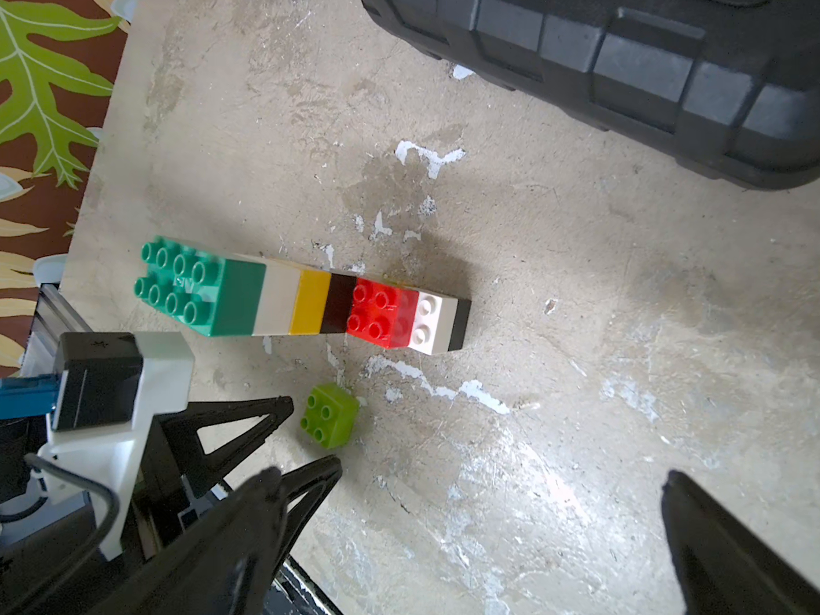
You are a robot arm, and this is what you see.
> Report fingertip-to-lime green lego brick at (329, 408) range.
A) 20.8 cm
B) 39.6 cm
A) 20.8 cm
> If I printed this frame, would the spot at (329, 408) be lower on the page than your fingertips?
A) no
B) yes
A) no
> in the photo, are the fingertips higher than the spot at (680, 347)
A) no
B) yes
A) no
